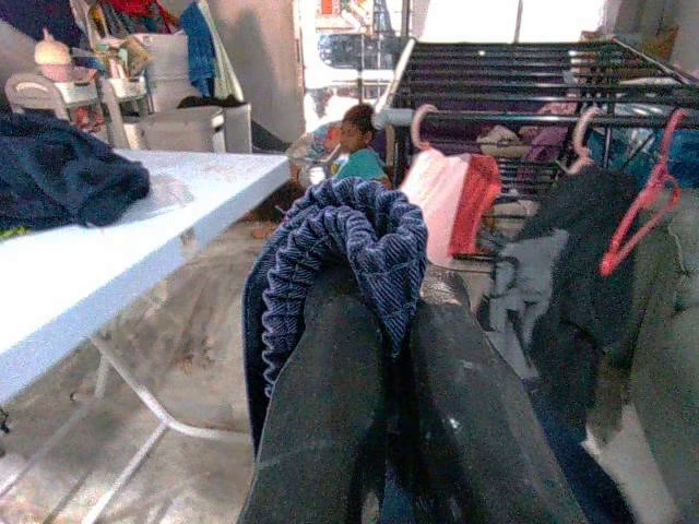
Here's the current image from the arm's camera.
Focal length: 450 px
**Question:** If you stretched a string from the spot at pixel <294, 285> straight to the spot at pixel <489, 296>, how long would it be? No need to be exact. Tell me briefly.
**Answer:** Close to 0.60 m.

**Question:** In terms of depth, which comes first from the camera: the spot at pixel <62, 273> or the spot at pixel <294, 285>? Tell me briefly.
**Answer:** The spot at pixel <294, 285>.

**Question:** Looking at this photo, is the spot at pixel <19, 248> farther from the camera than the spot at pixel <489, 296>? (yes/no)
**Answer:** No

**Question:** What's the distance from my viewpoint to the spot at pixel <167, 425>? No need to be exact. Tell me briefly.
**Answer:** About 1.07 m from the camera.

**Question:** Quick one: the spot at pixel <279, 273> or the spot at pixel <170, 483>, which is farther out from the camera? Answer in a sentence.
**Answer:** The spot at pixel <170, 483> lies farther out.

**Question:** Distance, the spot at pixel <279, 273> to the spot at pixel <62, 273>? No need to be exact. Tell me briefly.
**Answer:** Around 0.47 m.

